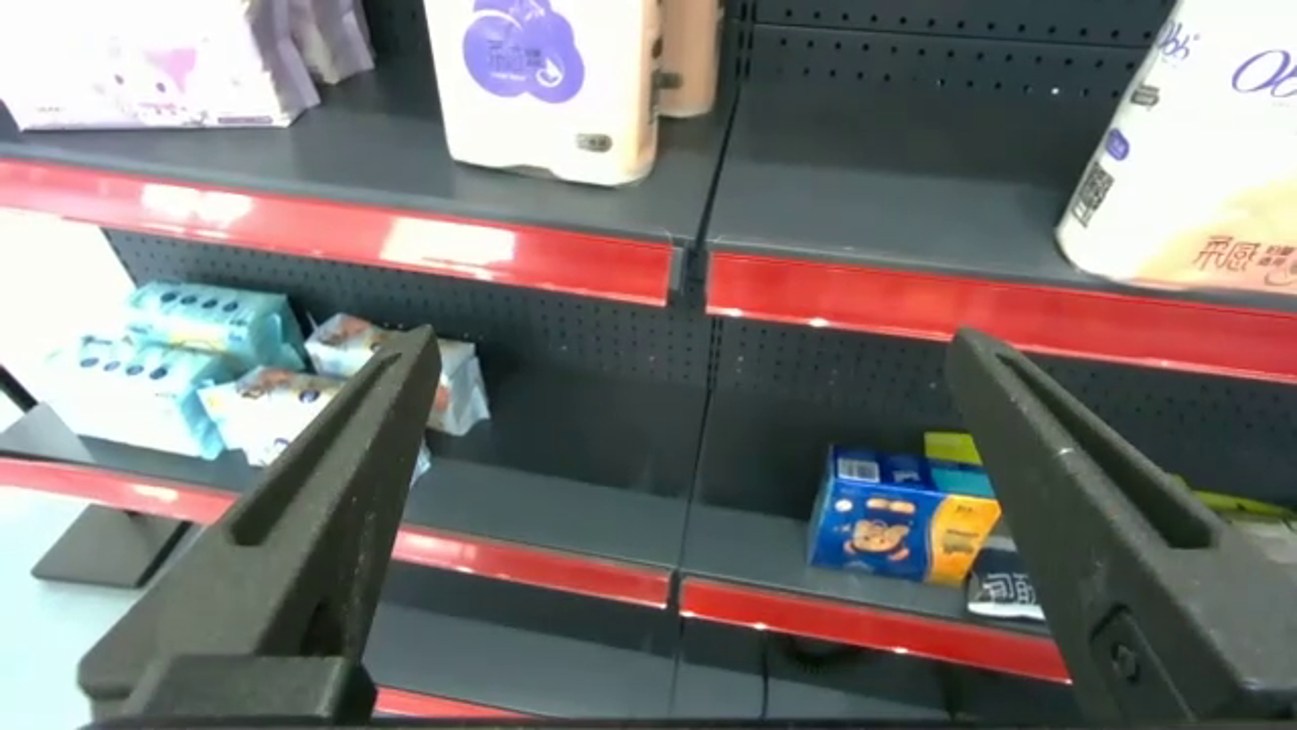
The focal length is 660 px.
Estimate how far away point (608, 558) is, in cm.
67.2
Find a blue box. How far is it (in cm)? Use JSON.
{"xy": [902, 518], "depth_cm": 61.9}
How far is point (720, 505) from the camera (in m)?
0.731
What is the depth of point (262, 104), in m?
0.507
